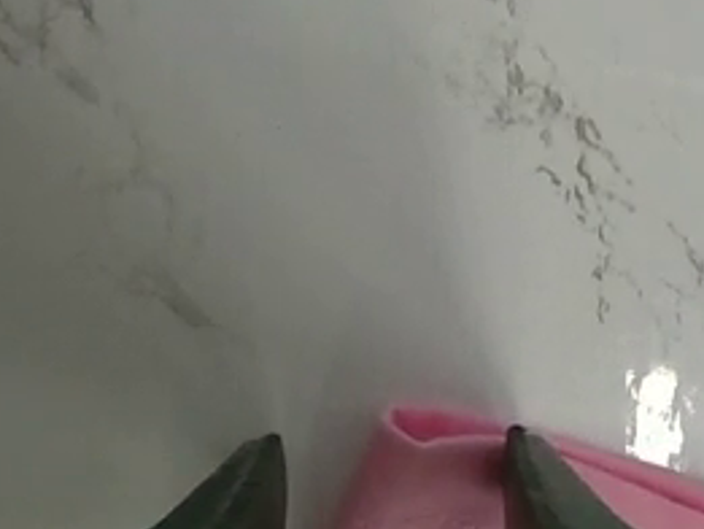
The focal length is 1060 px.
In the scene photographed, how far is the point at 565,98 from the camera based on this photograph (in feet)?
0.474

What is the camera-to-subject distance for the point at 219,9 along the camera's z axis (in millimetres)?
143

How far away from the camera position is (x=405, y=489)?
15.1 centimetres

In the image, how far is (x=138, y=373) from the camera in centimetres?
15.0

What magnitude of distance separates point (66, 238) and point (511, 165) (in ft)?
0.203

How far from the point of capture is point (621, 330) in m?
0.149

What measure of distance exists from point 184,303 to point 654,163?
0.223 ft

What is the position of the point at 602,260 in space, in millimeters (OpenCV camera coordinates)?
(35, 0, 147)

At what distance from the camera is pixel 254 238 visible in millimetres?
147

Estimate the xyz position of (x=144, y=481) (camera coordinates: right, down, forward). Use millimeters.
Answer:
(-30, 31, 153)

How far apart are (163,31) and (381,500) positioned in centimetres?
7.2

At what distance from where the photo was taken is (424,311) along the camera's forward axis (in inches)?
5.85

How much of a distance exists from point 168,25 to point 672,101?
0.226 ft

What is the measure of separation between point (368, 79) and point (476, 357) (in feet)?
0.136

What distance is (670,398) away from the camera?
0.150 meters

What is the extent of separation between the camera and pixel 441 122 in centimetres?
14.5

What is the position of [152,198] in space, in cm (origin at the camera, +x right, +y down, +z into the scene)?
(-2.7, -0.9, 14.7)
